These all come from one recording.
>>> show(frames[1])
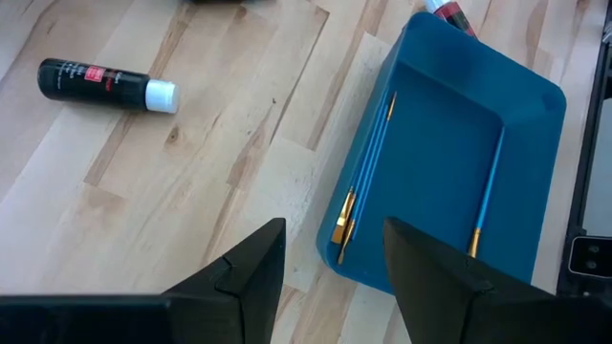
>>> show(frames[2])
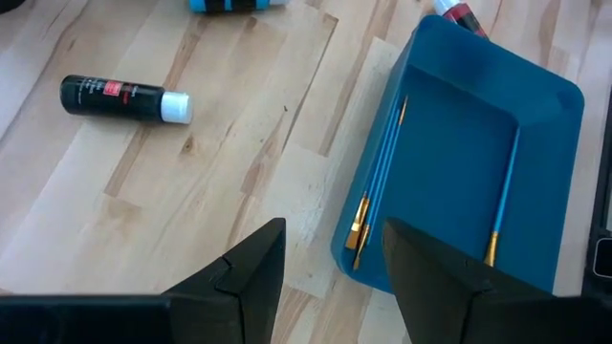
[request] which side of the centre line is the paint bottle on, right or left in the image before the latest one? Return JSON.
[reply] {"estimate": "left"}
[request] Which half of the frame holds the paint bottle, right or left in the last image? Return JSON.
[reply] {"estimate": "left"}
